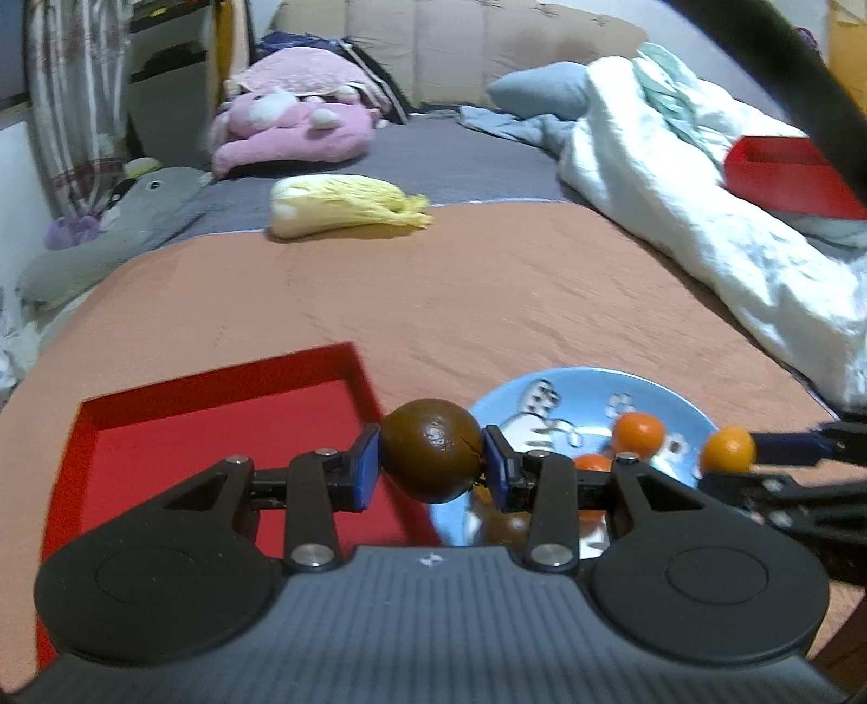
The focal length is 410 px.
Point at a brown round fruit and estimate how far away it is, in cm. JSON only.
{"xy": [432, 449], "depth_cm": 13.3}
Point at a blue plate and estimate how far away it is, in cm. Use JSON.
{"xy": [644, 390], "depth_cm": 26.5}
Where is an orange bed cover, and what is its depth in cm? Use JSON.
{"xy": [487, 292], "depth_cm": 40.0}
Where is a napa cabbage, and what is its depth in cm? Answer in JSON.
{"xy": [347, 206], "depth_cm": 48.7}
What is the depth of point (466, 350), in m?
0.333
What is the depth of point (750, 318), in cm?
34.8
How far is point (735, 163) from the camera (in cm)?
39.7
